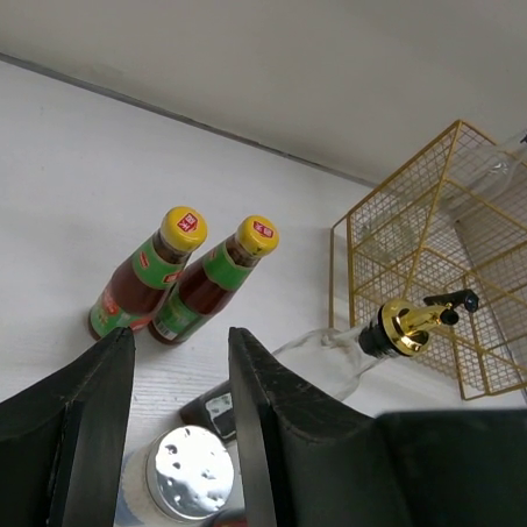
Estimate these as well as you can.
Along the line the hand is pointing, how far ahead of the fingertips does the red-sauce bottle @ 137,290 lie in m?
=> 0.150 m
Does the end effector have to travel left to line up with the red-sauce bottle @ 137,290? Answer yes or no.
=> yes
